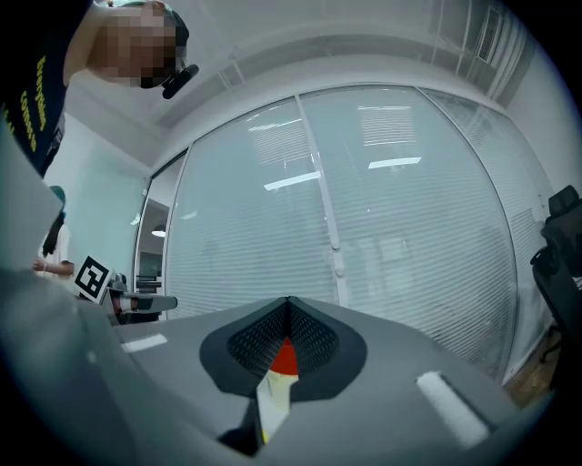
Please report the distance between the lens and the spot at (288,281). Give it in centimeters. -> 51.6
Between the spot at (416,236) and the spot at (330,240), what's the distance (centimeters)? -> 34.1
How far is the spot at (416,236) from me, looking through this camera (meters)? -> 0.413
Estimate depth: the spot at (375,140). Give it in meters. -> 0.557
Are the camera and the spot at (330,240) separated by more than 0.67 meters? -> No
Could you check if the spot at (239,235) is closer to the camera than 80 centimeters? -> Yes
